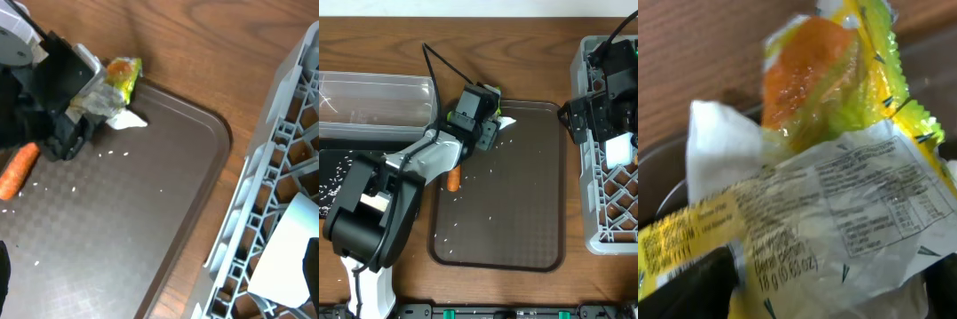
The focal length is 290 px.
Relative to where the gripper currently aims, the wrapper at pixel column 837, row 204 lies 0cm to the right and 2cm up.
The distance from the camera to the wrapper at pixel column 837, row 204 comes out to 9cm.
